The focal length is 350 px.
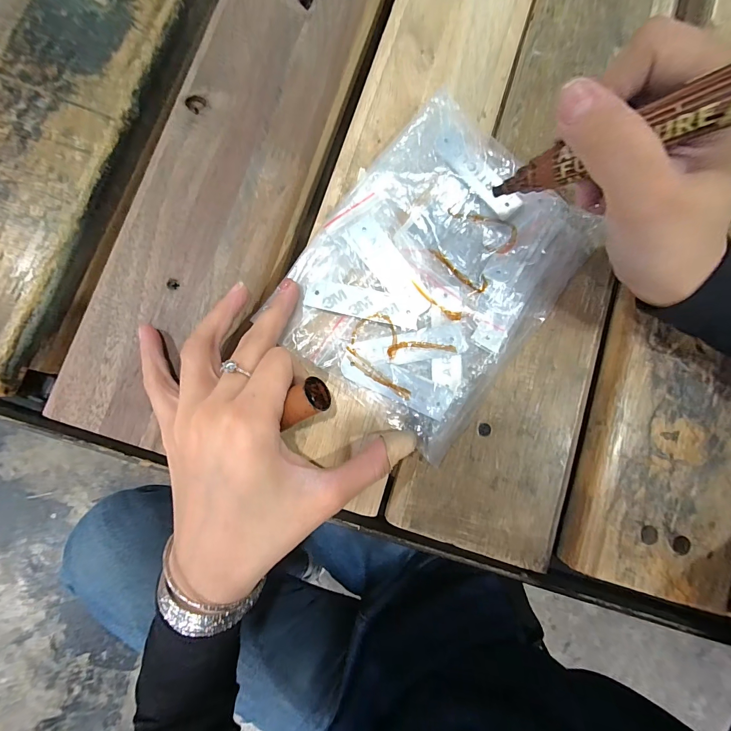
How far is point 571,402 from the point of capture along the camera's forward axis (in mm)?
203

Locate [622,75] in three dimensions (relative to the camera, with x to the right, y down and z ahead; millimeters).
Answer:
(95, -107, 128)

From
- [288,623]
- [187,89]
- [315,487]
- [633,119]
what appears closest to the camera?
[633,119]

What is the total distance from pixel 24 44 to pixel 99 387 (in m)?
0.21

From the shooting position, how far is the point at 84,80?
20.5 centimetres

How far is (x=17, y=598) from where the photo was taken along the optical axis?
70.9 cm

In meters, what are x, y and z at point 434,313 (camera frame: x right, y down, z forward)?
(0.040, -0.030, 0.200)

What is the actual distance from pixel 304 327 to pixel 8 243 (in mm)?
170

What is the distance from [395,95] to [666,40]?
5.77 inches

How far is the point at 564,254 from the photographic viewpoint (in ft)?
0.68

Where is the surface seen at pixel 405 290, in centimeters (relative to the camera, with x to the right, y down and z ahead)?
(2.3, -4.3, 19.9)

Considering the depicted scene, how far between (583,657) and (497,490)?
0.85 meters

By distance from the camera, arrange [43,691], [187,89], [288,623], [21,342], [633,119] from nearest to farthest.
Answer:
[633,119], [21,342], [187,89], [288,623], [43,691]

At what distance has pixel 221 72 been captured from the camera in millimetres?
215

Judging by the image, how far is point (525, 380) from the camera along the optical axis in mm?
205

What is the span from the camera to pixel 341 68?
231mm

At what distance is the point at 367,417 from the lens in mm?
195

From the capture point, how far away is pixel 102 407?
0.624ft

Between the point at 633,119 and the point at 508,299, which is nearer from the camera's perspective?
the point at 633,119

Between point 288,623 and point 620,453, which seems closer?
point 620,453

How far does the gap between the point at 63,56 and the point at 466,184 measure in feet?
0.82

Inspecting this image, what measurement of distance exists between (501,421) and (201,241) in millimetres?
204
